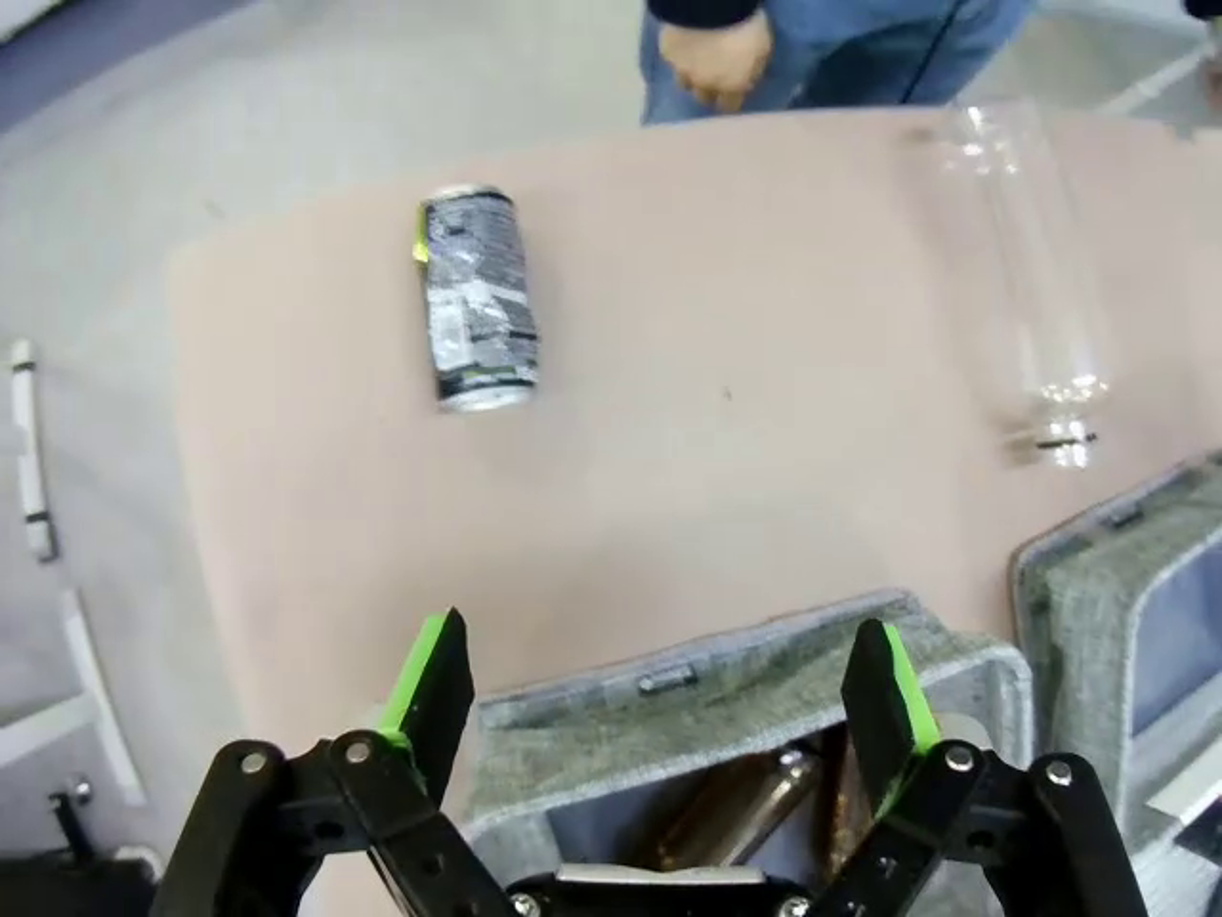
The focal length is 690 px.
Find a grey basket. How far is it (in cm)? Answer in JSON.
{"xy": [652, 721], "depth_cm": 32.7}
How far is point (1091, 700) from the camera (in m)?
0.32
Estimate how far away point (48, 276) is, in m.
1.12
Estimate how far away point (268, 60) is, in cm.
118.9
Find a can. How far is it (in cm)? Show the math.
Location: (468, 253)
Edge pixels: (457, 188), (495, 407)
Size in pixels = sqrt((495 - 457)^2 + (407 - 188)^2) = 222 px
Physical size ≈ 11.7 cm
Distance from the camera = focal length * physical size / size in pixels = 690 * 11.7 / 222 = 36.4 cm
